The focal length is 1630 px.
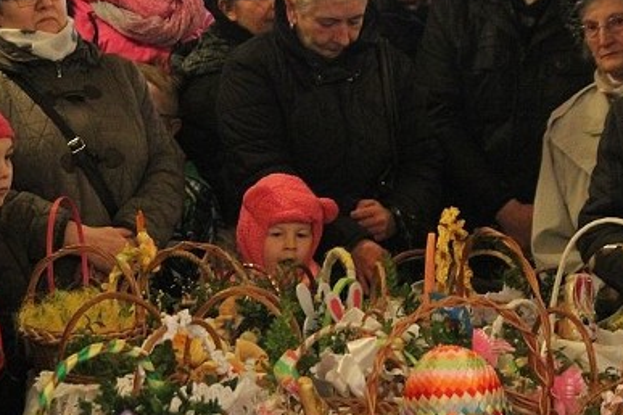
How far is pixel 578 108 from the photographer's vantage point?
428 cm

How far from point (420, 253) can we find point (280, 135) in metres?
0.78

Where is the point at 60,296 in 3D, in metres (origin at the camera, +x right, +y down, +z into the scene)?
(-0.53, 0.19, 3.44)

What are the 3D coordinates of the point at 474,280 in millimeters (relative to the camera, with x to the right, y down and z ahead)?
(402, 182, 4053)

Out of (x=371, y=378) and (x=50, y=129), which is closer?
(x=371, y=378)

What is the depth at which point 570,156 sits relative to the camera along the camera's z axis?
422 cm

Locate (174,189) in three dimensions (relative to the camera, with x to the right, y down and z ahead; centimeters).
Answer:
(-35, -5, 419)

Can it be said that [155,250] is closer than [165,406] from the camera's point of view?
No

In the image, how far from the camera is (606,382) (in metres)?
2.71

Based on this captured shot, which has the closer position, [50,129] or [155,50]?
[50,129]

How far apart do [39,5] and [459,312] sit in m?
1.60

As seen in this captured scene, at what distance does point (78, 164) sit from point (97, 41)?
889 mm

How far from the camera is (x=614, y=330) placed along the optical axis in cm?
372

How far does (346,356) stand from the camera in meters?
2.97

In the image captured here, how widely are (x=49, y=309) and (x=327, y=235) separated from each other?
1.10 metres

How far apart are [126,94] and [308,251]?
65 cm

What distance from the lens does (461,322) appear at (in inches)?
117

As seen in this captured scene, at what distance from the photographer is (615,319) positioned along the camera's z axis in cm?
374

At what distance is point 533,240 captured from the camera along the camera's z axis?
4.24 m

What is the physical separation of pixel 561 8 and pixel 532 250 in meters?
0.76

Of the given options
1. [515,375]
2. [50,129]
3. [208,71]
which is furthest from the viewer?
[208,71]

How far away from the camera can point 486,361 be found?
2.80 metres

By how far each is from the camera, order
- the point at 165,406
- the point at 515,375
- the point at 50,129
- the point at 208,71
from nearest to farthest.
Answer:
the point at 165,406 → the point at 515,375 → the point at 50,129 → the point at 208,71
